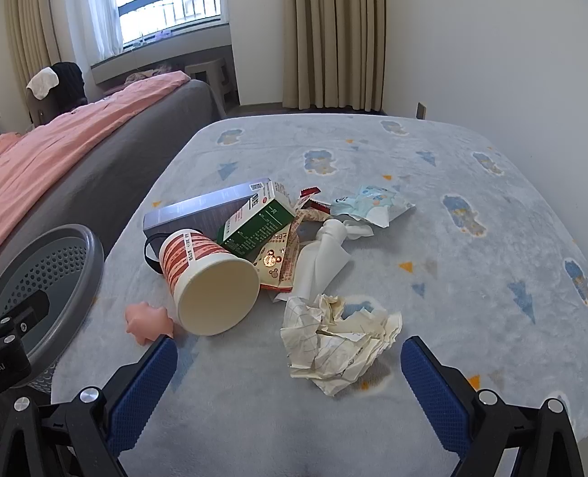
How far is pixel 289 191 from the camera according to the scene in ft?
1.215

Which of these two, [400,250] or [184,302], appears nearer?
[184,302]

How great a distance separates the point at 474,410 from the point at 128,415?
0.343ft

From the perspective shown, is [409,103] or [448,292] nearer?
[448,292]

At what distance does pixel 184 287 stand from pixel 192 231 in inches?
3.23

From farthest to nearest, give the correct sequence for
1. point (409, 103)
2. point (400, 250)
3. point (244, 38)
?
point (244, 38) → point (409, 103) → point (400, 250)

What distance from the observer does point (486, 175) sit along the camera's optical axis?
405 millimetres

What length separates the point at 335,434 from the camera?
158 mm

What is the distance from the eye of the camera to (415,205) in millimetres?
341

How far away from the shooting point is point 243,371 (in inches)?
7.78

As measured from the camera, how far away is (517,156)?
0.569 metres

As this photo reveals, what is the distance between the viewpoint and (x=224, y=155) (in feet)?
1.535

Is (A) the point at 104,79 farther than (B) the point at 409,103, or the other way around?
(A) the point at 104,79

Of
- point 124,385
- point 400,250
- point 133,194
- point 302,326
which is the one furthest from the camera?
point 133,194

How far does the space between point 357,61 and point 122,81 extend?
2058 millimetres

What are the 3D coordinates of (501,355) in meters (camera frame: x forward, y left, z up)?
(0.184, -0.190, -0.101)

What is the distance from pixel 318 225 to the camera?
12.33 inches

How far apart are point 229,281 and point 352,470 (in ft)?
0.551

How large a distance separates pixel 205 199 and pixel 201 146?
0.887ft

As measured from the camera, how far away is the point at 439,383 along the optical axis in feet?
0.239

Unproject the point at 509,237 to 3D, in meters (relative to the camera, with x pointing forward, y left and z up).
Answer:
(0.291, -0.288, 0.008)

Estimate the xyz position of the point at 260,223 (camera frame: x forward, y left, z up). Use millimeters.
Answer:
(255, 30, 14)

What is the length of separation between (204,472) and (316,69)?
202.8 cm
